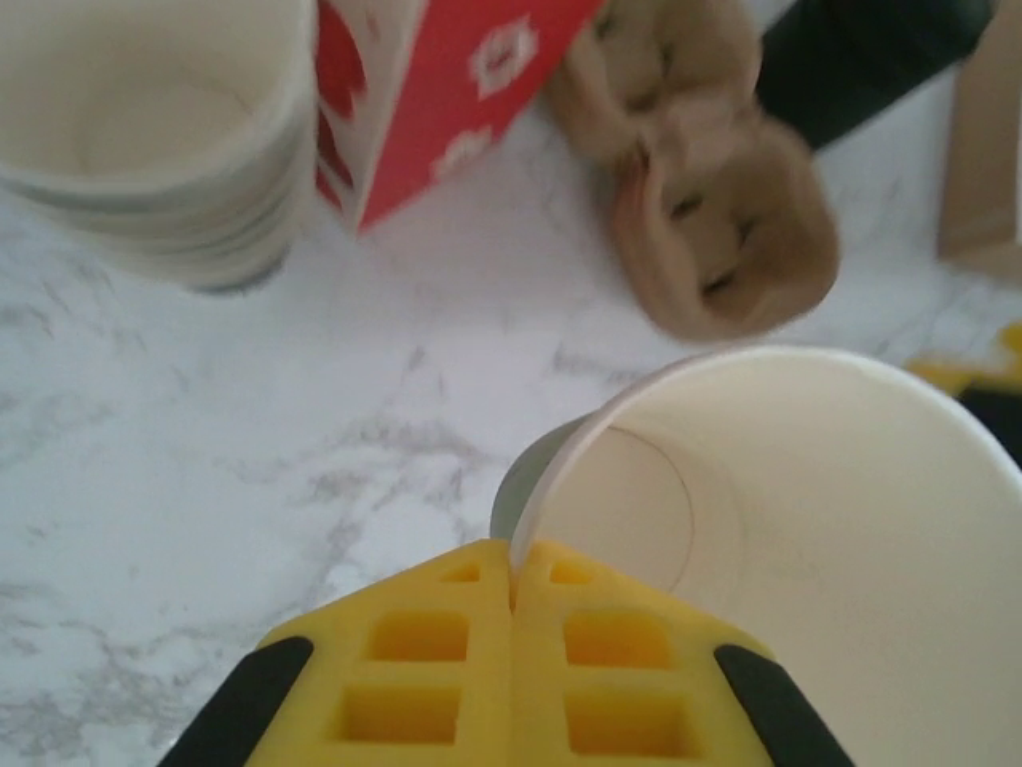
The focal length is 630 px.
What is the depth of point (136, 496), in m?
0.305
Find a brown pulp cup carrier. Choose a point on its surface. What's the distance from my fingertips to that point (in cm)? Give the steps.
Where the fingertips would meet: at (515, 576), depth ≈ 9.5 cm
Brown pulp cup carrier: at (722, 222), depth ≈ 35.9 cm
Ahead = object depth − fingertip depth = 35.9 − 9.5 = 26.4 cm
Right of the fingertips ≈ 12.2 cm
Down from the fingertips ≈ -12.1 cm
Distance = √(ahead² + right² + down²) = √(26.4² + 12.2² + (-12.1)²) = 31.5 cm
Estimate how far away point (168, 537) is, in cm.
30.8
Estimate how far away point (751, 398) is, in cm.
11.5
